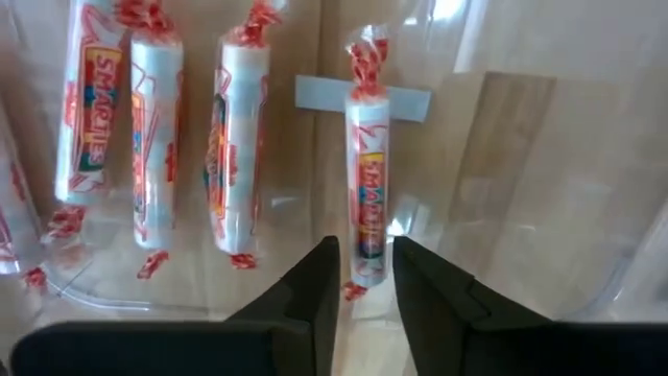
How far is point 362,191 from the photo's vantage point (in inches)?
3.84

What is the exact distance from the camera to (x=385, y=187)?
98 mm

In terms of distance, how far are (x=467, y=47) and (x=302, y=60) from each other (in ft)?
0.153

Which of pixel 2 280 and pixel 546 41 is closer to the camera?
pixel 546 41

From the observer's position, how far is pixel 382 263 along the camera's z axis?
0.108 m

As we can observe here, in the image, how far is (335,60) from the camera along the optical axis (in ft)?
0.313

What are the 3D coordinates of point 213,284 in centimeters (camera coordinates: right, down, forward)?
(-4.8, 3.6, 13.0)

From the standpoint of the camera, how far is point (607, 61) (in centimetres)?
9.7

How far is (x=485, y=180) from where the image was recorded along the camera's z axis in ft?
0.371

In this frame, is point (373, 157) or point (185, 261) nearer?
point (373, 157)

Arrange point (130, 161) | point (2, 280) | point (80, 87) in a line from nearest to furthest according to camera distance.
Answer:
1. point (80, 87)
2. point (130, 161)
3. point (2, 280)

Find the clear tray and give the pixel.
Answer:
[543, 157]

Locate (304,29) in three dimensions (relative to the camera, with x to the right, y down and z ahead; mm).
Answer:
(-9, -44, 92)

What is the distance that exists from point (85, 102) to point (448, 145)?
0.338ft

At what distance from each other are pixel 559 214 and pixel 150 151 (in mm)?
136

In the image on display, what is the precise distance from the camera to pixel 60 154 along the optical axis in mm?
93

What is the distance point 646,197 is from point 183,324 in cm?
14.9

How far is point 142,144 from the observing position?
0.094m
